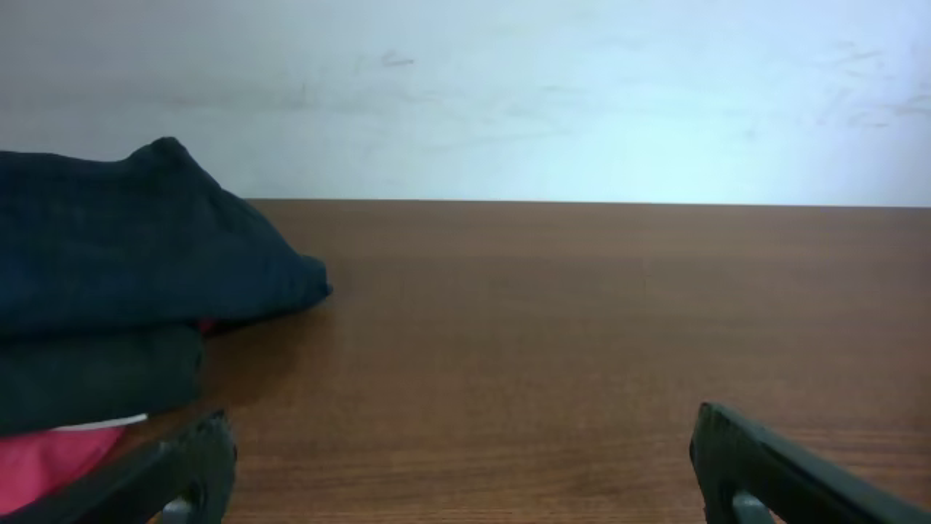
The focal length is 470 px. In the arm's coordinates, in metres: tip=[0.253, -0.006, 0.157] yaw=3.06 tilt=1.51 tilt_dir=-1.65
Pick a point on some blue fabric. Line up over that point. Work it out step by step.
Blue fabric: at (137, 248)
Spot straight below the gripper: below the image
Offset right in the image ≈ -0.188 m
Offset up in the image ≈ 0.170 m
Image right, in the arm's axes = (cos(yaw), sin(yaw)) = (cos(3.06), sin(3.06)) = (-0.997, 0.082)
Image up, in the arm's axes = (-sin(yaw), cos(yaw)) = (-0.082, -0.997)
Move = offset right · image right + offset up · image up = -0.188 · (-0.997, 0.082) + 0.170 · (-0.082, -0.997) = (0.173, -0.185) m
Goal = tip + move = (0.253, -0.006) + (0.173, -0.185) = (0.426, -0.191) m
Distance to move = √(0.173² + (-0.185)²) = 0.253 m
Lined up to begin with (within 0.02 m)? 0.253 ≥ 0.02, so no
